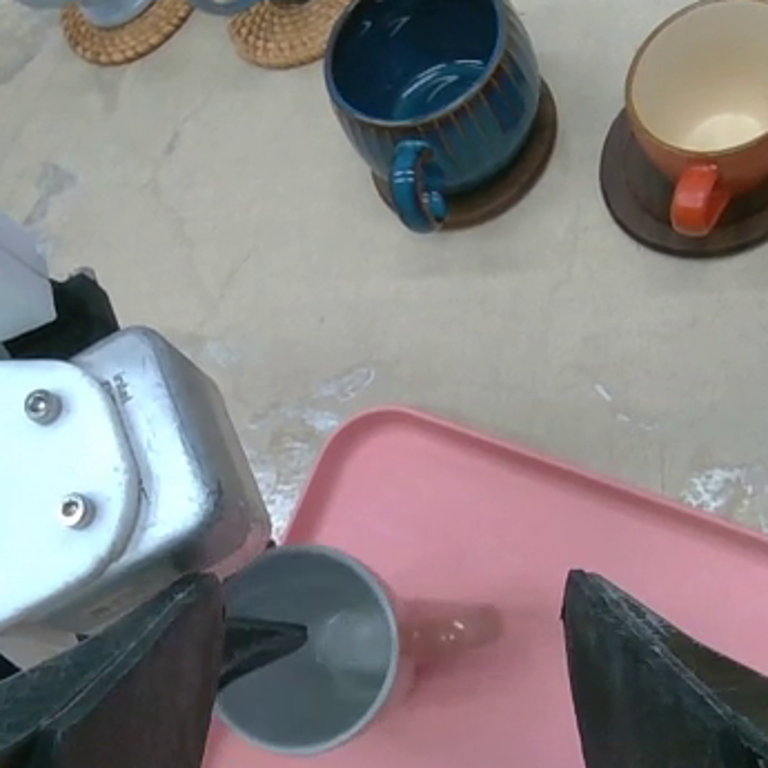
With pixel x increasing to the right, is the image centre's x minus the cup's x-coordinate positive or negative?
Answer:
negative
If the camera swivels sideways, in which direction, right or left, does the cup get centred before it is lost?
Answer:
right
